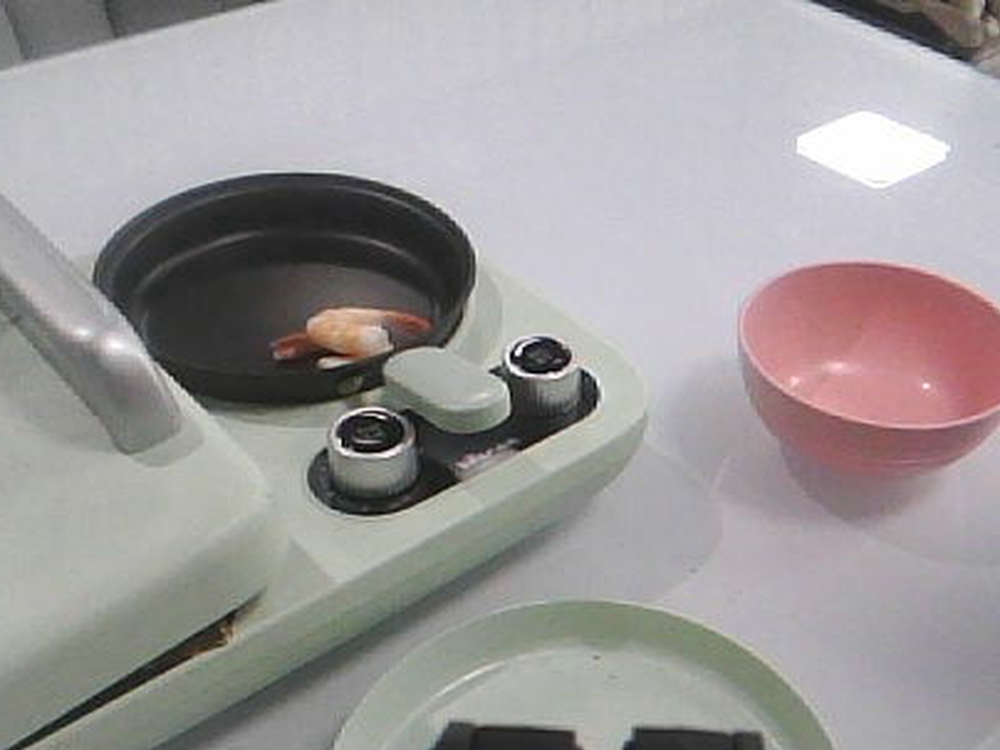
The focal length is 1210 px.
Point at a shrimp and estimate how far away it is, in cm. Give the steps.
Pixel: (352, 332)
Opposite edges: (285, 335), (426, 330)
Span in the image = sqrt((426 - 285)^2 + (335 - 330)^2) = 141 px
Actual span ≈ 6.2 cm
Distance = focal length * actual span / span in the image = 1210 * 6.2 / 141 = 53.2 cm
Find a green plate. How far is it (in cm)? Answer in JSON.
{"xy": [595, 669], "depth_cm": 48.4}
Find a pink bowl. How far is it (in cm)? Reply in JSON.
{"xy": [882, 370], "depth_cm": 61.4}
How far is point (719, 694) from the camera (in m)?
0.475
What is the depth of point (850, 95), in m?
0.899
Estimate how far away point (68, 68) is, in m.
0.856
